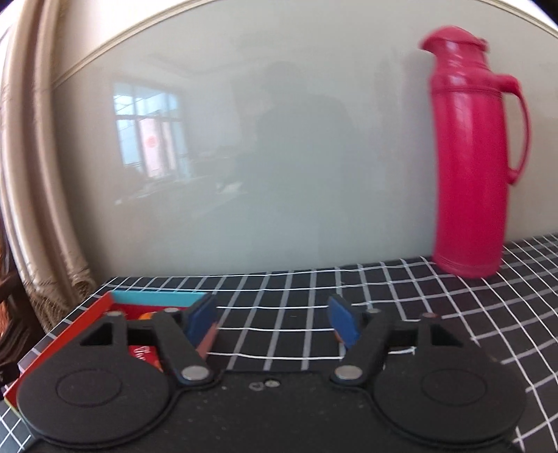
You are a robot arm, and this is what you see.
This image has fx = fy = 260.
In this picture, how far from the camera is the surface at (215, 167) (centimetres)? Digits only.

44.9

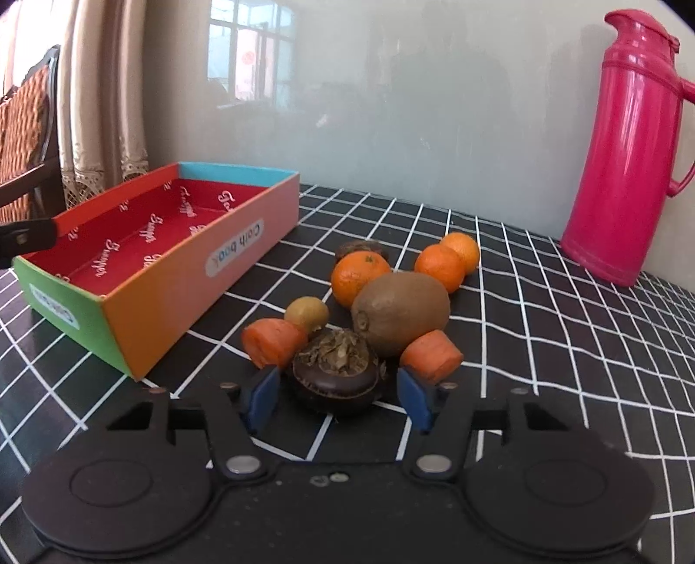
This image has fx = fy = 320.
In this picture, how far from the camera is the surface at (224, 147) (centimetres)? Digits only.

53.0

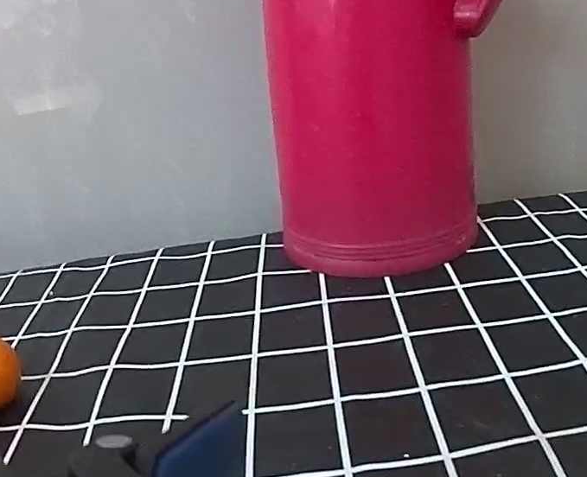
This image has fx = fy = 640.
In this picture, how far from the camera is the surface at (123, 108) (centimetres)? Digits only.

48.1

